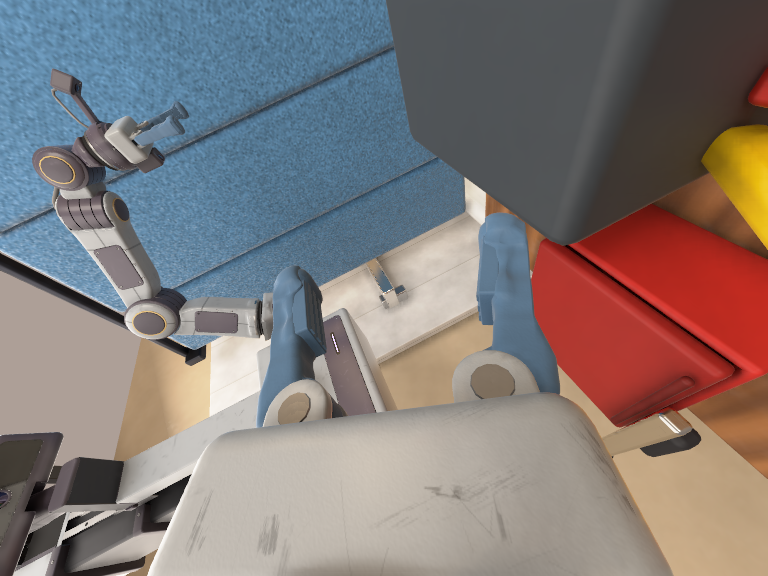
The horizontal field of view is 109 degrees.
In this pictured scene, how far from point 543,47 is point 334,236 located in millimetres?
1032

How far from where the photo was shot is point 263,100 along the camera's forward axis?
2.405 feet

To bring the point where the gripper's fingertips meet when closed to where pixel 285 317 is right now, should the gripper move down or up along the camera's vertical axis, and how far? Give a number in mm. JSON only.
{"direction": "down", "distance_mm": 23}

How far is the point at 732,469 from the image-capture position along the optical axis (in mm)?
771

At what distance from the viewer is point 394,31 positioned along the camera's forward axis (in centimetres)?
22.8

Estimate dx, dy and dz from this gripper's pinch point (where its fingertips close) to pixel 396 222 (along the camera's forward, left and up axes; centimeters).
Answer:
(106.2, -5.0, 26.9)

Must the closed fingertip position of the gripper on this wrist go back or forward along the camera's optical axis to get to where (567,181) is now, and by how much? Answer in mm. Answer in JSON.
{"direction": "forward", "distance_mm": 19}

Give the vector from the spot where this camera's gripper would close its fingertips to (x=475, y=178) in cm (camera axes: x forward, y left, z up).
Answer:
(9.8, -6.9, 7.5)

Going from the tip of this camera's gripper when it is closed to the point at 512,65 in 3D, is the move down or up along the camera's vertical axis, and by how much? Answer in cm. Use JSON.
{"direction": "up", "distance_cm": 10.0}

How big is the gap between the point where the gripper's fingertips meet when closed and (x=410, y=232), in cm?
116.3

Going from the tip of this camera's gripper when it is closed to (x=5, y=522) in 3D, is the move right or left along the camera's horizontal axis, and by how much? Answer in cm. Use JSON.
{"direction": "left", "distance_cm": 47.6}

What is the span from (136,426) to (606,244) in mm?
1973

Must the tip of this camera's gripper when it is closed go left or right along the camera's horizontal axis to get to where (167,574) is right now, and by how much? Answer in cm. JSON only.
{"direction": "left", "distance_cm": 3.6}

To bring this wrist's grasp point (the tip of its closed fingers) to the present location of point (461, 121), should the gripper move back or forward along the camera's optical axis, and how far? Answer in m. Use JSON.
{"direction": "forward", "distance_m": 0.079}

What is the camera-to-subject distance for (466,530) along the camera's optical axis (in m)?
0.04

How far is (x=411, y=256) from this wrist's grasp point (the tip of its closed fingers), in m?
1.37

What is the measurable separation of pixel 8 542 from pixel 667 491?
1359 mm

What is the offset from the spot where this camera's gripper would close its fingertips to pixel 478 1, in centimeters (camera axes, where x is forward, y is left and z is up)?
(1.7, -4.4, 13.2)

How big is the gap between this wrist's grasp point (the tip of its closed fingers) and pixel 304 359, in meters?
0.06

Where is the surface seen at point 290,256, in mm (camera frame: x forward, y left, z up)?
(1096, 371, 125)
